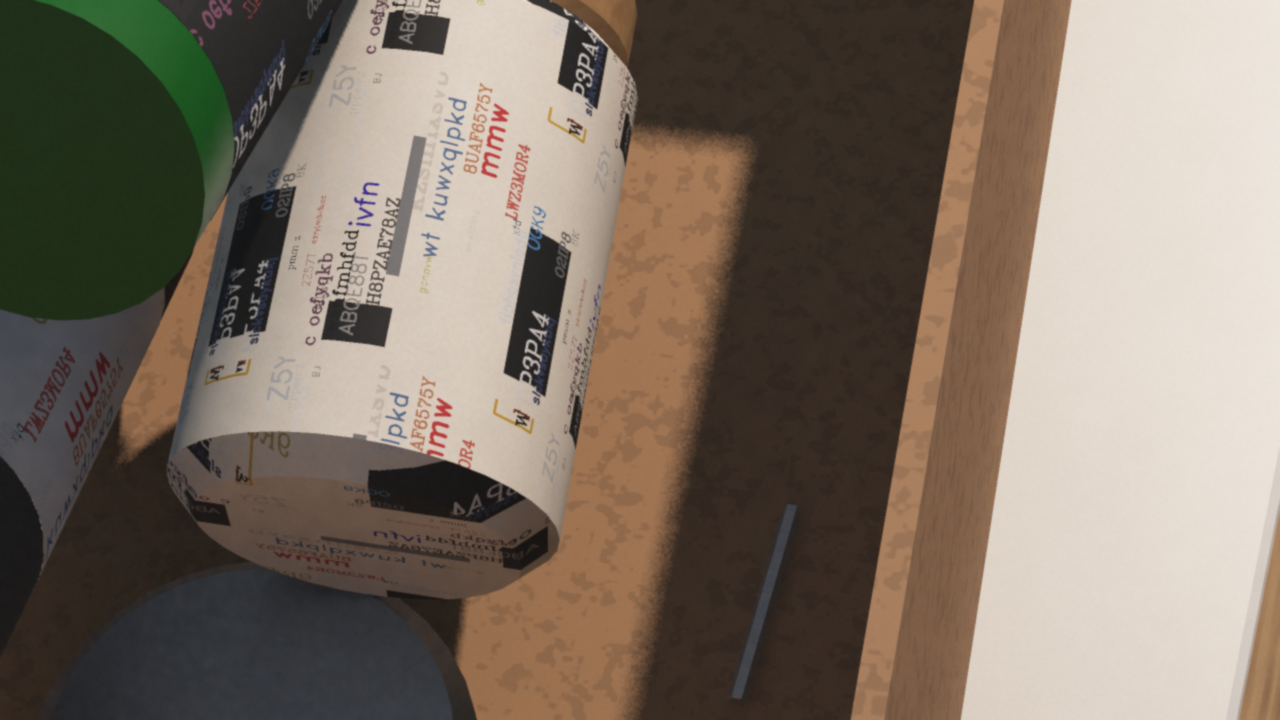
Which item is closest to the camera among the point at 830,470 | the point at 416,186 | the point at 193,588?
the point at 416,186

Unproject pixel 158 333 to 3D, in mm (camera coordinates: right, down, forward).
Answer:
(-102, -6, 772)

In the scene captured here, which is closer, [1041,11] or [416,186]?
[416,186]

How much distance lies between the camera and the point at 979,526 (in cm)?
69.9

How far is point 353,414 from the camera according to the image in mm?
635

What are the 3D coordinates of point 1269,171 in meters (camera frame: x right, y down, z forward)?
(0.134, -0.040, 0.779)

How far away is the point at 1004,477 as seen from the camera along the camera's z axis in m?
0.743

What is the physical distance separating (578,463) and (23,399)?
0.132 metres

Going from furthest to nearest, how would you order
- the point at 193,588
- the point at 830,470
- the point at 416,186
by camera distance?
the point at 830,470 → the point at 193,588 → the point at 416,186

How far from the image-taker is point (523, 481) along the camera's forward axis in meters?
0.648

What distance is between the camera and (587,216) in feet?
2.205

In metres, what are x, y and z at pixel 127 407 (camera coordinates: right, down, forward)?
(-0.107, 0.010, 0.763)

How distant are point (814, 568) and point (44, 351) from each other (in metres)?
0.162

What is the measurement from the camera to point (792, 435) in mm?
748

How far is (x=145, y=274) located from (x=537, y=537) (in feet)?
0.353

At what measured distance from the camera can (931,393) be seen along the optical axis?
0.554 m

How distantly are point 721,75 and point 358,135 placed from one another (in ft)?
0.521

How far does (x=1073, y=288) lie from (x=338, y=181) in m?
0.184

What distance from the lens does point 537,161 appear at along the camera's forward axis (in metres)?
0.663

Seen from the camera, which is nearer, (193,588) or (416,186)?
(416,186)

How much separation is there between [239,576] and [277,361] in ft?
0.229

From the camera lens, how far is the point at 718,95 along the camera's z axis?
796 mm

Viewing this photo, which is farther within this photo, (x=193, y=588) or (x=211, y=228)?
(x=211, y=228)
